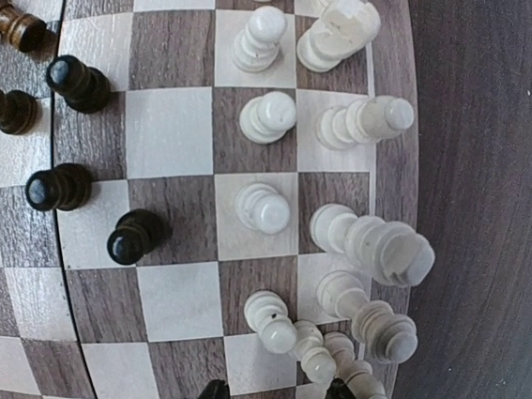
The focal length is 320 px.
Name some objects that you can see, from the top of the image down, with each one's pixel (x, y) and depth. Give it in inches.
white chess piece: [345, 27]; 3.0 in
white chess piece: [255, 48]; 3.5 in
black chess pawn: [83, 88]; 3.0 in
white chess piece: [265, 119]; 3.3 in
white chess piece: [376, 119]; 3.1 in
black chess pawn: [66, 187]; 3.1 in
white chess piece: [259, 207]; 3.4 in
black chess pawn: [139, 232]; 3.2 in
white chess piece: [393, 253]; 2.8 in
white chess piece: [265, 312]; 4.2 in
white chess piece: [387, 336]; 3.2 in
white chess piece: [316, 361]; 4.0 in

